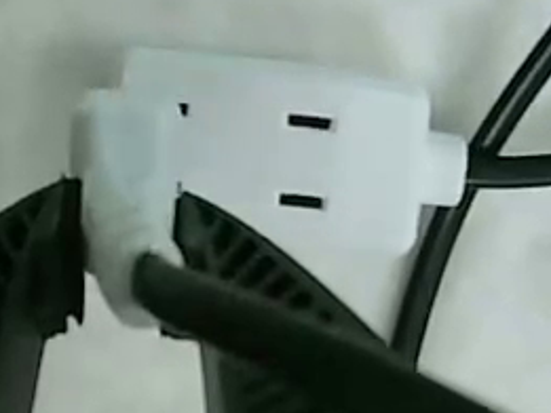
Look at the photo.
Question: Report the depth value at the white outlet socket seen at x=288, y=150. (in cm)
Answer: Roughly 15.4cm.

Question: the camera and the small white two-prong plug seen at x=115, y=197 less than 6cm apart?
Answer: No

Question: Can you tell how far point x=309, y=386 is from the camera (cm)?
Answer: Roughly 9.5cm from the viewpoint.

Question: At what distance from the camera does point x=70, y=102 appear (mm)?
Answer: Somewhere near 156mm.

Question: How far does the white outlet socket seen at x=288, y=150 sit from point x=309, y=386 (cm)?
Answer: Around 6.5cm.

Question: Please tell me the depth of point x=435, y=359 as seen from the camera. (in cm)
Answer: It's about 16.9cm away.

